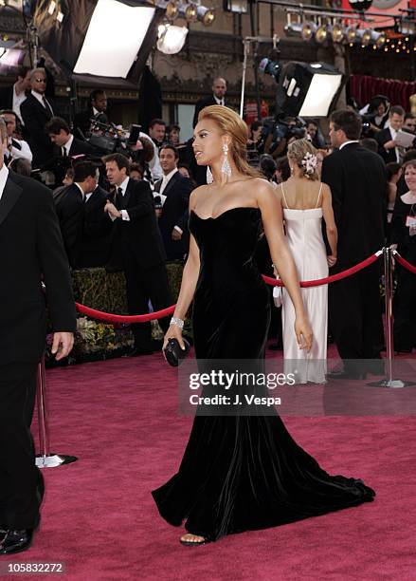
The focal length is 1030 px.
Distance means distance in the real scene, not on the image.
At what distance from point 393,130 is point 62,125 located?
205 inches

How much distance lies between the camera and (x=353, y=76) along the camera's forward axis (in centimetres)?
2275

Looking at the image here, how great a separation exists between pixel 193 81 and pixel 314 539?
1600cm

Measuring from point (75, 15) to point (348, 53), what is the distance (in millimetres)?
12505

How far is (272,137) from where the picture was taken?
42.5 ft

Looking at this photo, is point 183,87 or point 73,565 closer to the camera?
point 73,565

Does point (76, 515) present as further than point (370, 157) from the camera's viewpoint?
No

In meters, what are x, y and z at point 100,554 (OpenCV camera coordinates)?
(-0.41, 1.02, 3.96)

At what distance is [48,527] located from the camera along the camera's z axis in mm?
4352

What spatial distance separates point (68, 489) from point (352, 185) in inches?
147

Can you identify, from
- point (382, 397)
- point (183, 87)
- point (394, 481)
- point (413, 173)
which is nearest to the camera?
point (394, 481)

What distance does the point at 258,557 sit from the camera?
384cm

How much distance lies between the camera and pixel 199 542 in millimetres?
4020

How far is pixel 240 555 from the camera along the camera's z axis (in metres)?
3.87

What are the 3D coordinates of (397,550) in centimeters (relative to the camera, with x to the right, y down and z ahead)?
(71, 97, 385)

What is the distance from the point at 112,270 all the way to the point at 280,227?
539cm

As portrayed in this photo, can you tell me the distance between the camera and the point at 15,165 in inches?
308

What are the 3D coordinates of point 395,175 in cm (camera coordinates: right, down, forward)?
(191, -117, 1047)

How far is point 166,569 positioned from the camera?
3762 millimetres

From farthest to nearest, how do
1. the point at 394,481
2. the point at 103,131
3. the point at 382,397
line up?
the point at 103,131
the point at 382,397
the point at 394,481

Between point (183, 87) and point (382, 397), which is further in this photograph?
point (183, 87)

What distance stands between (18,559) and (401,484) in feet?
6.09

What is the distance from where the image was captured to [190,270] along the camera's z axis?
428 centimetres
